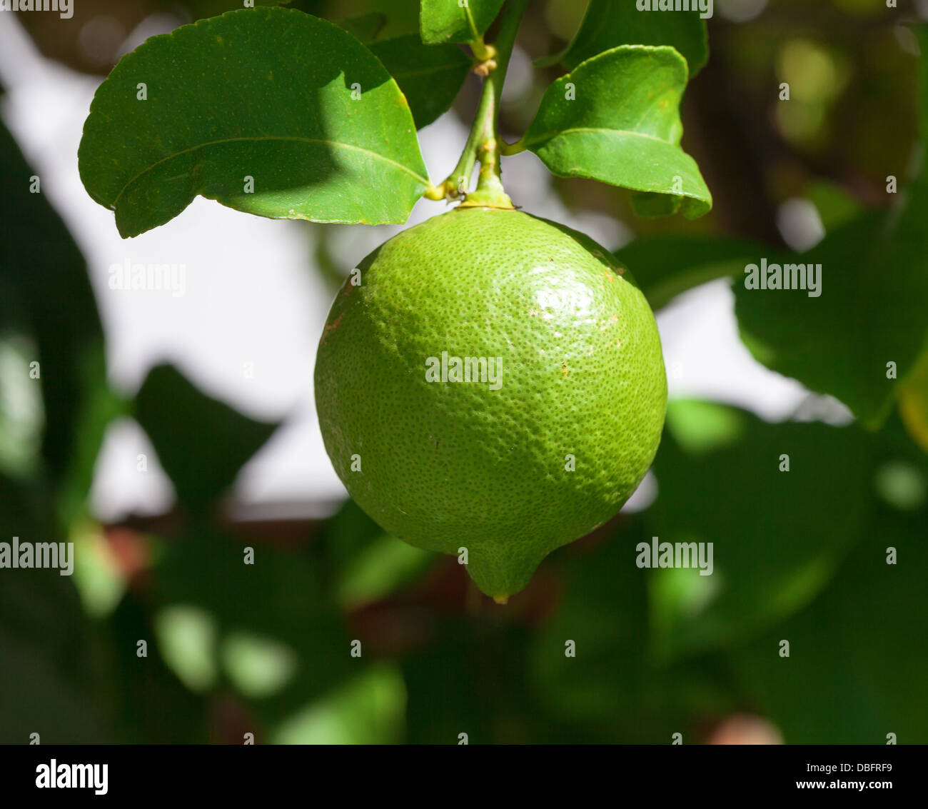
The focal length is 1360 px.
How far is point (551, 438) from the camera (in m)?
0.262
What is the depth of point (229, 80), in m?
0.256
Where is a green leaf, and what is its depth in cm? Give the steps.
Location: (253, 126)
Endpoints: (86, 123), (412, 128)
Span in pixels = sqrt((412 - 86)^2 + (128 - 123)^2) = 326 px
Real span: about 6.1 cm
Distance = focal length * real span / span in pixels = 1360 * 6.1 / 326 = 25.4 cm
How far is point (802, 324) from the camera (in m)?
0.387
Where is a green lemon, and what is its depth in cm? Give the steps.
Location: (491, 389)
Endpoints: (472, 208), (510, 592)
Span in pixels = sqrt((510 - 472)^2 + (592 - 208)^2) = 386 px
Real span: about 7.5 cm
Distance = focal length * real span / span in pixels = 1360 * 7.5 / 386 = 26.4 cm
